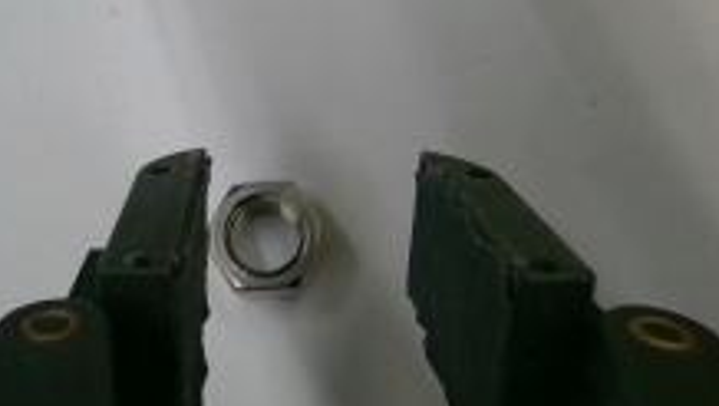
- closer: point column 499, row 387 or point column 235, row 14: Point column 499, row 387.
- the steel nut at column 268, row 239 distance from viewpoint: 14.3 cm.
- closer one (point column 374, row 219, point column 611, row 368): Point column 611, row 368.
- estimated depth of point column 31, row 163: 14.5 cm.
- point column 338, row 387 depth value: 13.9 cm.
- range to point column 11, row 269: 14.0 cm.
